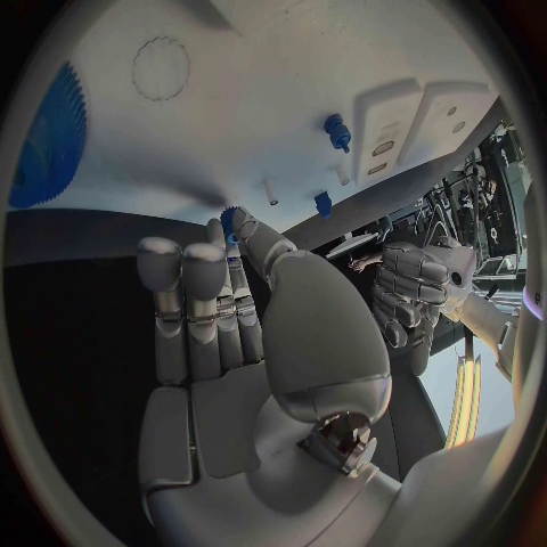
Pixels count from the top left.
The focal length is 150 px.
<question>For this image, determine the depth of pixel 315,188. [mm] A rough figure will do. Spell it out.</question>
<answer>One hundred sixty-four millimetres.</answer>
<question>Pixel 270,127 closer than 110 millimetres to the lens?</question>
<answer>Yes.</answer>
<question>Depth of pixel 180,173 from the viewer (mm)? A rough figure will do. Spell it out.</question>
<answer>Eighty-two millimetres.</answer>
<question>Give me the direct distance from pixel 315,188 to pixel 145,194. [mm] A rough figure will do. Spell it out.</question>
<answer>One hundred sixty-five millimetres.</answer>
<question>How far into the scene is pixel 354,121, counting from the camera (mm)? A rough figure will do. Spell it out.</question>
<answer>Eighty millimetres.</answer>
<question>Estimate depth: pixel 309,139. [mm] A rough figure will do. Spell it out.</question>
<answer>Ninety-three millimetres.</answer>
